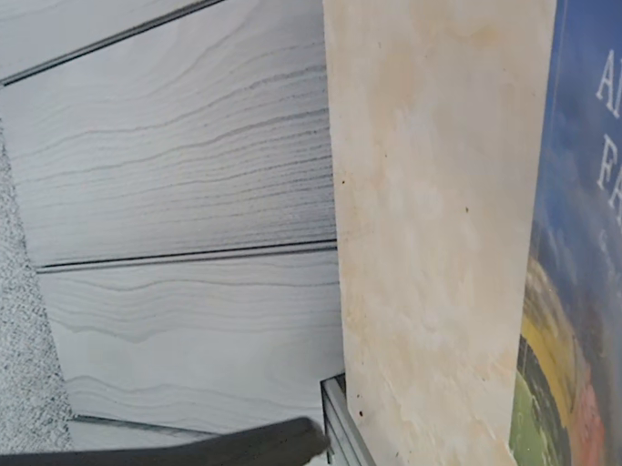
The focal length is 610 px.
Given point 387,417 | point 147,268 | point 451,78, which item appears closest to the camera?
point 451,78

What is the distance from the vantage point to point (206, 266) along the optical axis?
52.1 cm

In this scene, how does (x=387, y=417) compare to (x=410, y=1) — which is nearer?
(x=410, y=1)

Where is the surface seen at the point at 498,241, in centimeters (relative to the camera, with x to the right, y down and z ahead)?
(7.8, 0.3, 24.4)

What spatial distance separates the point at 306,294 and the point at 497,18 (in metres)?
0.372

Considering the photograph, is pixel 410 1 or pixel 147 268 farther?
pixel 147 268

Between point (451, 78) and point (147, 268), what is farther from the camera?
point (147, 268)

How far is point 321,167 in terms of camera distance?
502 millimetres

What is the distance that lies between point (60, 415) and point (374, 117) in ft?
1.169

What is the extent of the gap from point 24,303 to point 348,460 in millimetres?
284

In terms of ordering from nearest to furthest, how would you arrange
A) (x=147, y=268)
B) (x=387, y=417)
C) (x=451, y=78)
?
1. (x=451, y=78)
2. (x=387, y=417)
3. (x=147, y=268)

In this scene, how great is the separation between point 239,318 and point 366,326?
0.457 feet

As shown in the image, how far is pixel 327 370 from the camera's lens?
59.6 centimetres

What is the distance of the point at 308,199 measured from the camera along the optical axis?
0.513 metres

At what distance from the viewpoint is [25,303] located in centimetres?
51.5

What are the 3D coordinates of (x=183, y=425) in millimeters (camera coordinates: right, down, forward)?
(-100, 148, 574)

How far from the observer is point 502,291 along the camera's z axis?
24.8 cm

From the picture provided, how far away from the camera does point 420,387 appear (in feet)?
1.203

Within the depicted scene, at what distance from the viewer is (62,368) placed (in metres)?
0.541

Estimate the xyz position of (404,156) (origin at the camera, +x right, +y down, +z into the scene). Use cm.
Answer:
(5.2, -3.9, 32.6)

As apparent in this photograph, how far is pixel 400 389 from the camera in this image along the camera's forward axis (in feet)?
1.315

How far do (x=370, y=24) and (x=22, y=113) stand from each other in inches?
10.26

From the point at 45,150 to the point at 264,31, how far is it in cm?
17.2
